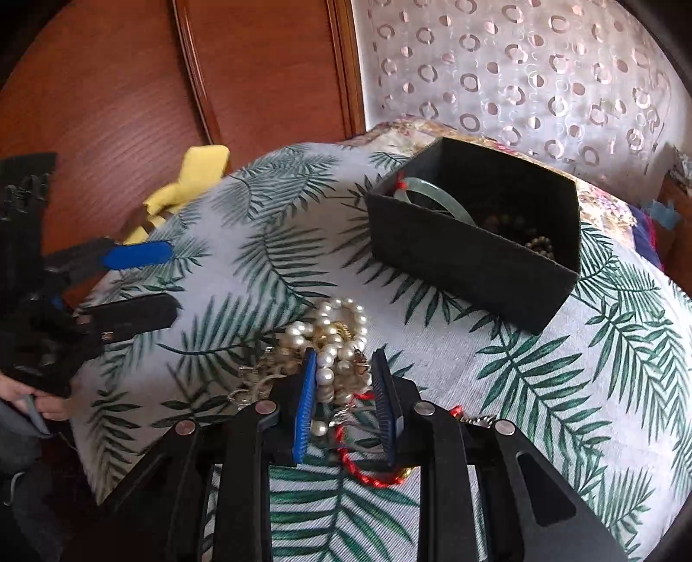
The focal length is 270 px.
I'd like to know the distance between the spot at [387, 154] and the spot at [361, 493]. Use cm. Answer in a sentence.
distance from the spot at [387, 154] to the spot at [361, 493] is roughly 34.9 cm
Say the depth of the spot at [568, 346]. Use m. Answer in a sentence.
Along the camera's viewing axis, the spot at [568, 346] is 0.122 m out.
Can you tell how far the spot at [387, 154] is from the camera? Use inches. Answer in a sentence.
The spot at [387, 154] lies at roughly 12.3 in from the camera.
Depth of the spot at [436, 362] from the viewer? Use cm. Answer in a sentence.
The camera is separated from the spot at [436, 362] by 13.6 cm.
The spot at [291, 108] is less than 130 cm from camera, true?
yes
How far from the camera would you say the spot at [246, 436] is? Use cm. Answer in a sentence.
The spot at [246, 436] sits 6.3 cm from the camera.
